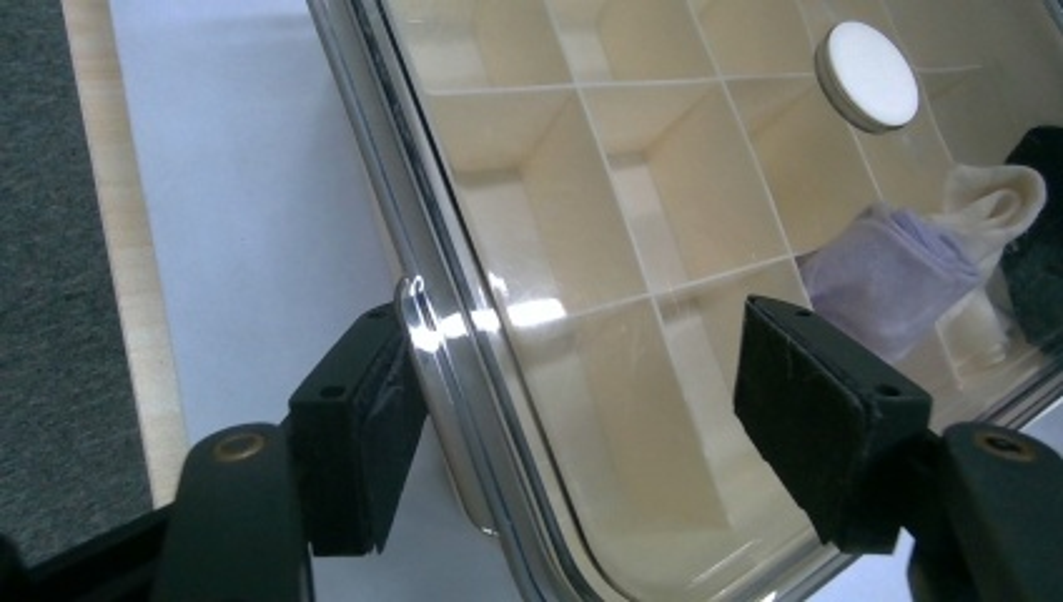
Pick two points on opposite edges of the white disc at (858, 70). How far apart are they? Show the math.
True size: about 3.5 cm
Edges: (825, 37), (909, 120)
Size in pixels = sqrt((909 - 825)^2 + (120 - 37)^2) = 118 px
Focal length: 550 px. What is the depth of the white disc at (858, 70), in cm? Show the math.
Distance = focal length * true size / size in pixels = 550 * 3.5 / 118 = 16.3 cm
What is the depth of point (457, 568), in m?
0.158
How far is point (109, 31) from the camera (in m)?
0.170
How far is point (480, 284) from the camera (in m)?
0.077
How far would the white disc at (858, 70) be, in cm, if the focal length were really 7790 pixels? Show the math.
Distance = focal length * true size / size in pixels = 7790 * 3.5 / 118 = 231.1 cm
